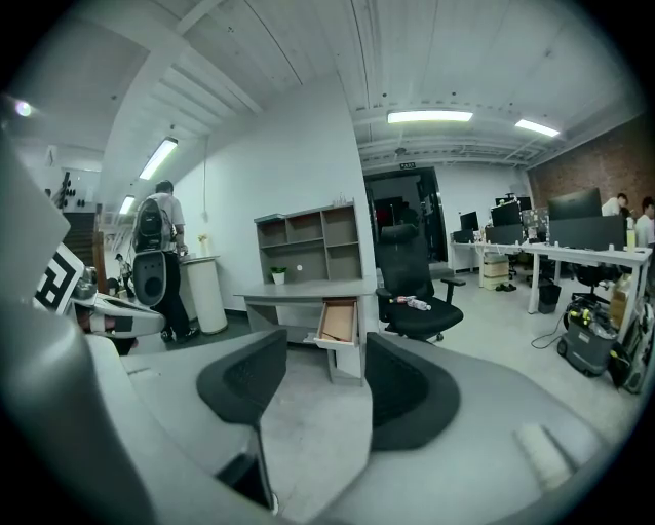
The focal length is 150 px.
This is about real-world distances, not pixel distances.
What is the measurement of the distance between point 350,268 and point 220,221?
61.93 inches

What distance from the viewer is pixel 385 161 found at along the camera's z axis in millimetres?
2896

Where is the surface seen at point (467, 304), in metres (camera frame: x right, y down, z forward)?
(1.872, 0.581, 1.631)

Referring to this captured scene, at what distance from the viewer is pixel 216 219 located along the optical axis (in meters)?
1.590

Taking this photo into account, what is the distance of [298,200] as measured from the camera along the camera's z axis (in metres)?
1.278

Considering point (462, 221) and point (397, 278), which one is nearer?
point (397, 278)

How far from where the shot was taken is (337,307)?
3.059 feet

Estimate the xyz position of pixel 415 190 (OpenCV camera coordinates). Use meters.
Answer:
(2.184, -1.771, 3.328)

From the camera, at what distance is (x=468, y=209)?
8.881 feet

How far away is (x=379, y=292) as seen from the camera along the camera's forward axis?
3.323ft

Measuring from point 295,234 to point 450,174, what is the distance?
386.7 centimetres

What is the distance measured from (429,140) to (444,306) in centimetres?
284.6

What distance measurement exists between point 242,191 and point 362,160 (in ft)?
9.041

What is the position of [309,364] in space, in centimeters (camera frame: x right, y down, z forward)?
(-15.8, 90.4, 124.1)

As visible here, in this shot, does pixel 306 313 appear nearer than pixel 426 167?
Yes

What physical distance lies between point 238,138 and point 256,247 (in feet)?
4.484

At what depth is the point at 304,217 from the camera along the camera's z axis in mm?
1274

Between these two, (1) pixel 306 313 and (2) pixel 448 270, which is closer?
(1) pixel 306 313

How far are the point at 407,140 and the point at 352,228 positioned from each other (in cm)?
229.7

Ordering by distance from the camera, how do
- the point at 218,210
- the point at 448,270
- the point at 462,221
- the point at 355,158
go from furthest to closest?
1. the point at 448,270
2. the point at 462,221
3. the point at 218,210
4. the point at 355,158

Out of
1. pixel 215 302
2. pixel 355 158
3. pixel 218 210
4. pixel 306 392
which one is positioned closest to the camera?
pixel 306 392

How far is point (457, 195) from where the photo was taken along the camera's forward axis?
2.754 m

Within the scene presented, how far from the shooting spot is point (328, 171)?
117.4cm
